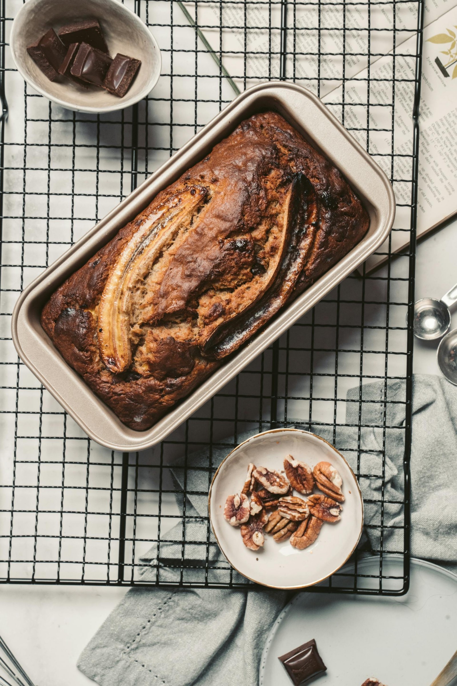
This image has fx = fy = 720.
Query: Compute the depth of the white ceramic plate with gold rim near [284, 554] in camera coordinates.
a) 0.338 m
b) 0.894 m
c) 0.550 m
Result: c)
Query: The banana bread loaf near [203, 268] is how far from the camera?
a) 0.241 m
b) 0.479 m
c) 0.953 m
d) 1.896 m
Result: b)
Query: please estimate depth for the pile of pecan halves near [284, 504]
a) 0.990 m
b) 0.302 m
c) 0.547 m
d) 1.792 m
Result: c)
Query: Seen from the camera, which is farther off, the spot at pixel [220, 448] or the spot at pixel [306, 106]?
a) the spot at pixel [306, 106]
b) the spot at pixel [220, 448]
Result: b)
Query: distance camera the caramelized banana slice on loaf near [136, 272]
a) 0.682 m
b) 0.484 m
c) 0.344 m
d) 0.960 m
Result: b)
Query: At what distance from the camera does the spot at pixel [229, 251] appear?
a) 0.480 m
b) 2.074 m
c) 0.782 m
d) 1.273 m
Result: a)
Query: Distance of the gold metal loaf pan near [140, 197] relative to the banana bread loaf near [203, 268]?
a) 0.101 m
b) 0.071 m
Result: b)
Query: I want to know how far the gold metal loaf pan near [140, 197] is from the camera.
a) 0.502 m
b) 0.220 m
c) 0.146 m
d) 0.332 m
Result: a)
